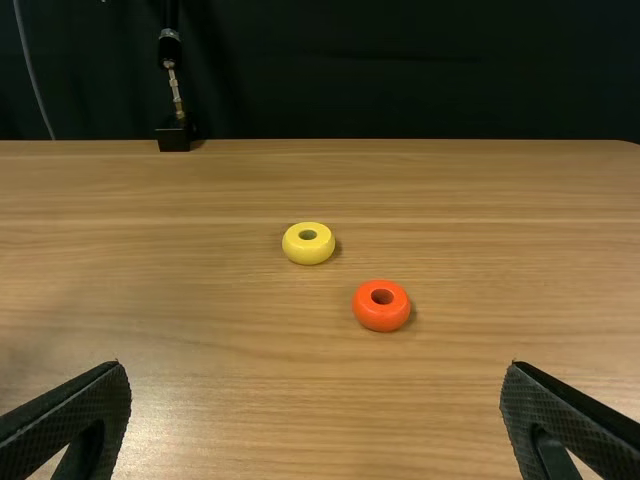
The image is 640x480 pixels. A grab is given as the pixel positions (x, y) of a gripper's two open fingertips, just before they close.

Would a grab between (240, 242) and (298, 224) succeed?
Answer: No

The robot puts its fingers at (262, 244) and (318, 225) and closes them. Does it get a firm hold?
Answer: No

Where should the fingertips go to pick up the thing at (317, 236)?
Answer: [[271, 250], [344, 248]]

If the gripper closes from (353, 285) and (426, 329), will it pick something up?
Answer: Yes

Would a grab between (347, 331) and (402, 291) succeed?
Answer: Yes

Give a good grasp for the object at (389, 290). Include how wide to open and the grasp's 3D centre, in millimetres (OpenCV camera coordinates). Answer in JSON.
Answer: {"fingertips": [[339, 306], [422, 319]], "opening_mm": 64, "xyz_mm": [51, 55, 300]}

